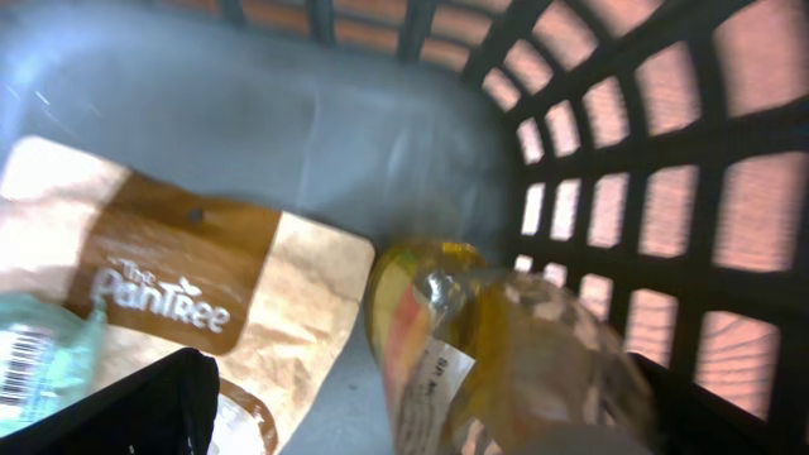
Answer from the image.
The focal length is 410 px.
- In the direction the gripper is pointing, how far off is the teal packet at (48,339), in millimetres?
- 40 mm
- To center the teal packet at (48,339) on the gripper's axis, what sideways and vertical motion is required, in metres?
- left 0.125 m, then down 0.026 m
